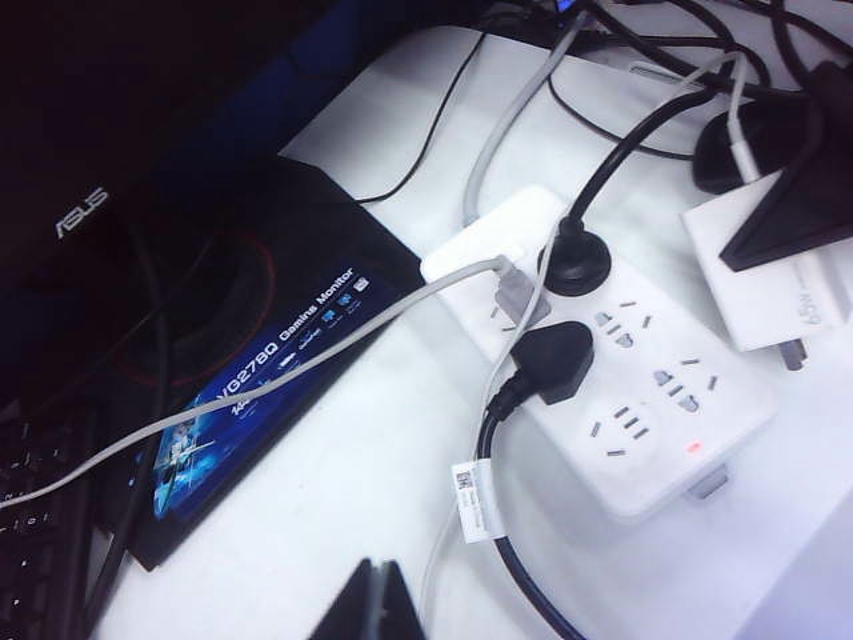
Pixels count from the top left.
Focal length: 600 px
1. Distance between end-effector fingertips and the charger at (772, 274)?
21.8 centimeters
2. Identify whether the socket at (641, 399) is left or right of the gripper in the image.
right
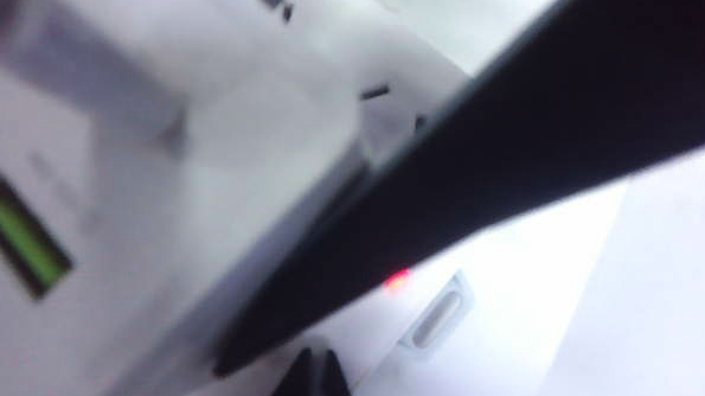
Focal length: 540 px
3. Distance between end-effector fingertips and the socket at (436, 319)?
3.5 centimeters
